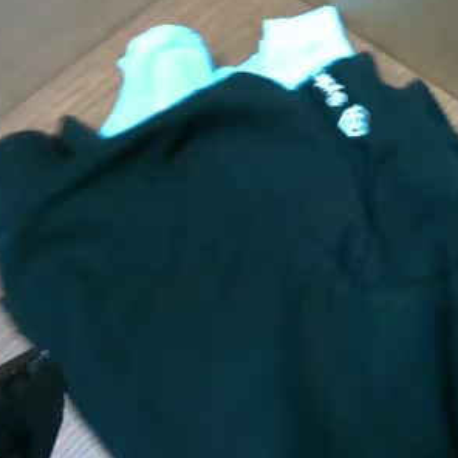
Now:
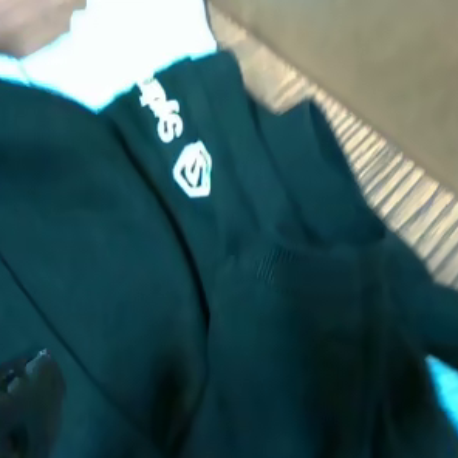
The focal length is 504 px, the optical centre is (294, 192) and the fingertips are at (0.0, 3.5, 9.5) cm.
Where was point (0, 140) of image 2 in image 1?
[254, 105]
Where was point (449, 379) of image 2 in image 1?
out of view
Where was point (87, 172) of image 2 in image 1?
[297, 125]
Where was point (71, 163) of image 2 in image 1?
[289, 120]
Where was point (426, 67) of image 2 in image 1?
out of view
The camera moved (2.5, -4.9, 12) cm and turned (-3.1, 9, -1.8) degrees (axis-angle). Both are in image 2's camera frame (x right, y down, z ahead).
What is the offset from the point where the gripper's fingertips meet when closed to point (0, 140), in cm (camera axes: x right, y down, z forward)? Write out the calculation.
Same point in image 1: (254, 105)
Lens distortion: small
With the camera's turn undone = (254, 105) rotated by (3.1, -9, 1.8) degrees = (175, 71)
Parallax in x = 175 − 0 = 175 px
Pixels from centre = 175 − 294 = -119 px
Depth = (focal length × move right − pixels from centre × move ahead) ÷ parallax = (504 × 2.5 − (-119) × 12) ÷ 175 = (1260 − (-1428)) ÷ 175 = 2688 ÷ 175 = 15.4 cm
Right of the camera = (x − centre x) × depth ÷ focal length = (0 − 294) × 15.4 ÷ 504 = -9.0 cm
Down from the camera = (y − centre y) × depth ÷ focal length = (140 − 192) × 15.4 ÷ 504 = -1.6 cm
Offset = (right, down, depth) − fingertips = (-9.0, -1.6, 15.4) − (0.0, 3.5, 9.5) = (-9.0, -5.1, 5.9) cm
Is that point where the fingertips would close? no
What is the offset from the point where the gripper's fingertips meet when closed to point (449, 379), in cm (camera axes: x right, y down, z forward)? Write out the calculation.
Same point in image 1: out of view, so can't triangulate
Depth ≈ 15.2 cm
Right of the camera = (x − centre x) × depth ÷ focal length = (449 − 294) × 15.2 ÷ 504 = 4.7 cm
Down from the camera = (y − centre y) × depth ÷ focal length = (379 − 192) × 15.2 ÷ 504 = 5.6 cm
Offset = (right, down, depth) − fingertips = (4.7, 5.6, 15.2) − (0.0, 3.5, 9.5) = (4.7, 2.1, 5.7) cm
Is that point where the fingertips would close? no
